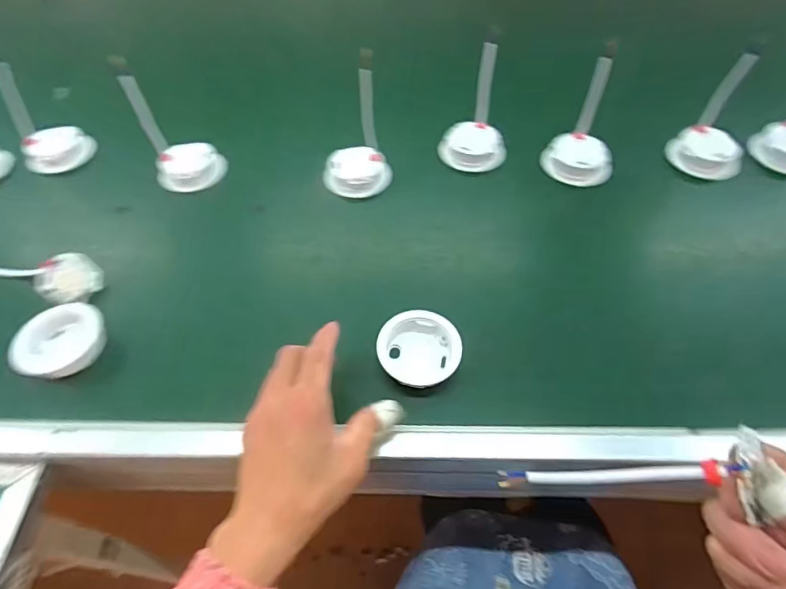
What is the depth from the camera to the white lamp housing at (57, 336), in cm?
45.4
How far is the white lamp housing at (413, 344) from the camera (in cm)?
43.8
